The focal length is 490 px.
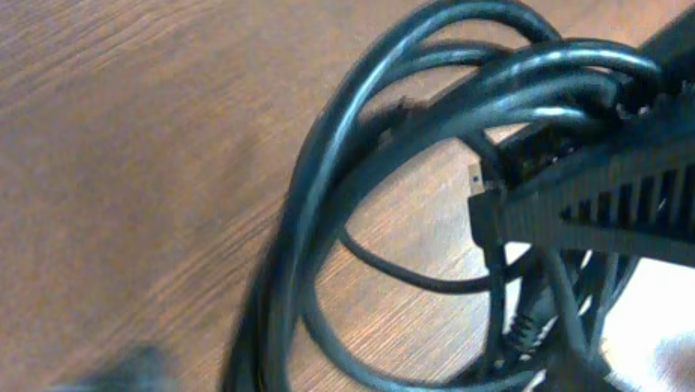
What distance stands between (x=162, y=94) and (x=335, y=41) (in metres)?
0.122

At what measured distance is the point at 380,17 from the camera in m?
0.358

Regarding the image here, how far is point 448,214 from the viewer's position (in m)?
0.334

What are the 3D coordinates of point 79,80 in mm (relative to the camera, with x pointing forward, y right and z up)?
(301, -162, 70)

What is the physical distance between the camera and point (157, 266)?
286mm

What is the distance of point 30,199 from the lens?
280mm

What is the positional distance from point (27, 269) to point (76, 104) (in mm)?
99

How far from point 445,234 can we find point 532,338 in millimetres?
172

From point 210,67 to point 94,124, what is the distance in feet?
0.257

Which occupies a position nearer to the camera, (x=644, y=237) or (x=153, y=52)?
(x=644, y=237)

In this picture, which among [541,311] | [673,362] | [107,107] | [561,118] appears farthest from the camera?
[673,362]

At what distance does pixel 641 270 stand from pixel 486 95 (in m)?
0.315

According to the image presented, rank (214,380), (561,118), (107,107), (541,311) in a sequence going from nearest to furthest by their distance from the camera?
(561,118), (541,311), (214,380), (107,107)

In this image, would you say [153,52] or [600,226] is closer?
[600,226]

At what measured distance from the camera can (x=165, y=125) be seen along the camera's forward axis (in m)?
0.306

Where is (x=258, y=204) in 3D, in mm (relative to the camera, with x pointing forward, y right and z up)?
(307, -55, -5)

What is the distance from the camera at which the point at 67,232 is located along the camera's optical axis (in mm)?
280

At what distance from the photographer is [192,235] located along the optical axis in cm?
29.4

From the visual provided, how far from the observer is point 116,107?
0.302 meters

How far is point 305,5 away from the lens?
0.347 metres

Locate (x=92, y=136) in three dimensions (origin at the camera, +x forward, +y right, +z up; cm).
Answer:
(29.5, -15.1, 3.5)

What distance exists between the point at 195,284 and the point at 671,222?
24.3 cm

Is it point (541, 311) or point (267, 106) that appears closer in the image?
point (541, 311)
